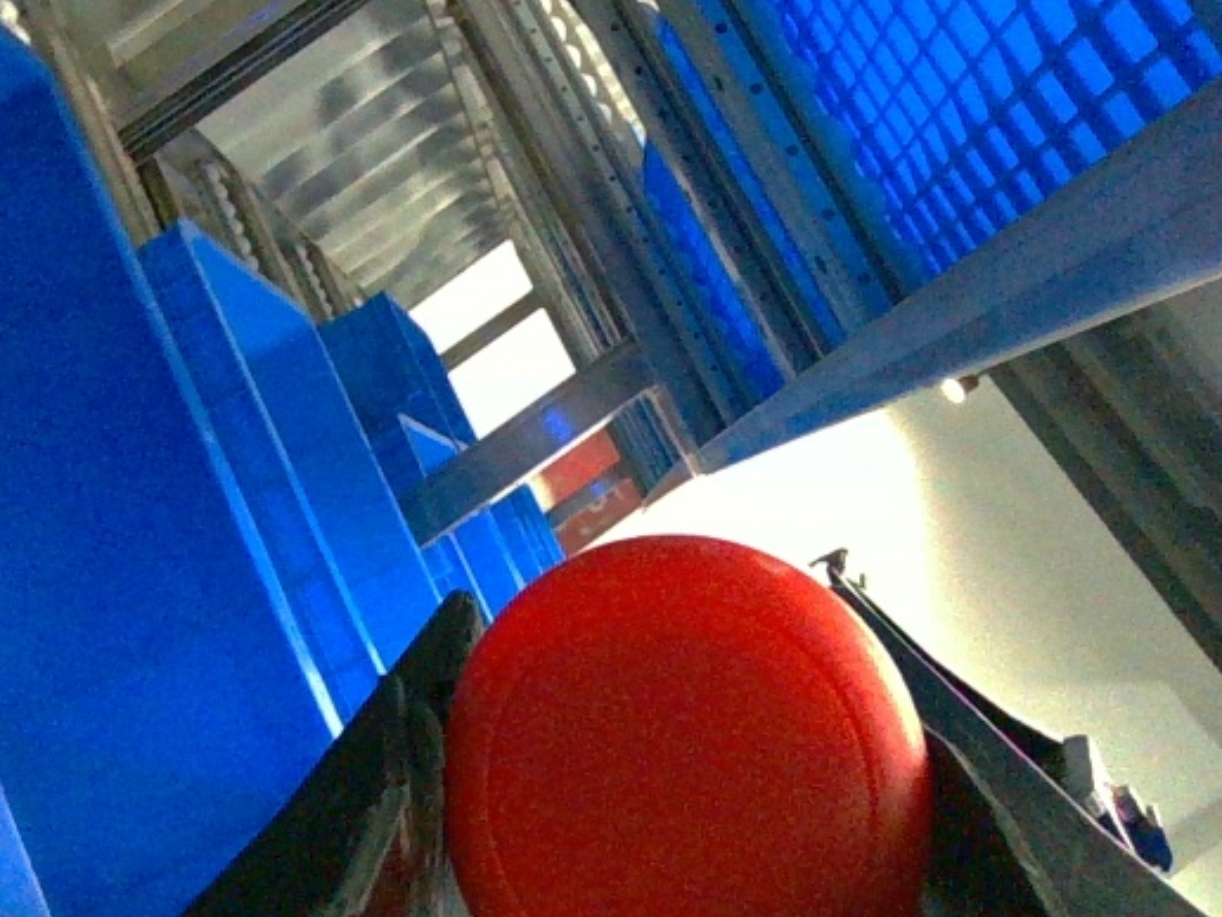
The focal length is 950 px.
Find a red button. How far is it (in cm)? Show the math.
Location: (690, 752)
Opposite edges: (446, 755), (927, 755)
Size in the image = 927 - 446 = 481 px
True size ≈ 3.7 cm
Depth = focal length × true size / size in the image = 950 × 3.7 / 481 = 7.3 cm
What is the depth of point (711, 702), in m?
0.07
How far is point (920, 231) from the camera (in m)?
0.39
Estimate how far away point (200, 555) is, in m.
0.43
